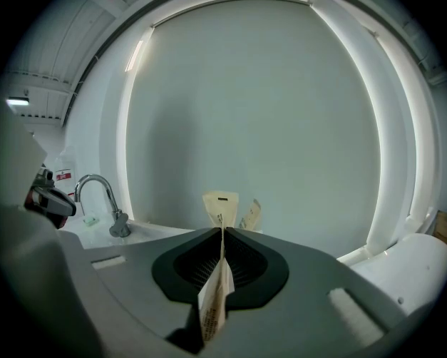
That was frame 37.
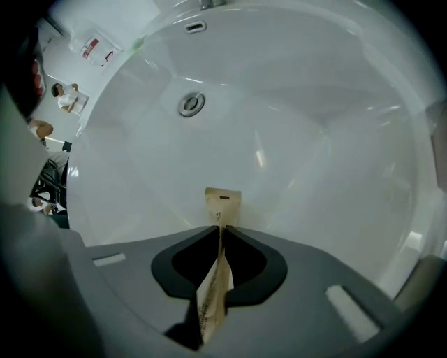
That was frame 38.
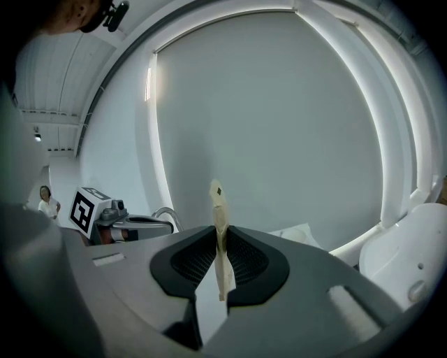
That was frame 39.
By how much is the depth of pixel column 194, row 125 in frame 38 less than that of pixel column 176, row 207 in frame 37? 29.7cm.
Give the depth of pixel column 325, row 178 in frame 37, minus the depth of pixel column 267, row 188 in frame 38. 20.1cm.
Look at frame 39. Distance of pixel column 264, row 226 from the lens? 52.1cm.
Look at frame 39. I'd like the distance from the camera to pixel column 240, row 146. 51.9cm.
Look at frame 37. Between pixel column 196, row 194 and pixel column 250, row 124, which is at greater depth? Pixel column 196, row 194.
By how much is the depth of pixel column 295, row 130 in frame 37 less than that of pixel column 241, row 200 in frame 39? 18.9cm.
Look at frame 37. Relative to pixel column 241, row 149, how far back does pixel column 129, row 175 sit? 13.1cm.
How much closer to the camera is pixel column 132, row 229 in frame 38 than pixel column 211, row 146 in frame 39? 36.4cm.
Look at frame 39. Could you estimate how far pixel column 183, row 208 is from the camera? 63.5cm.
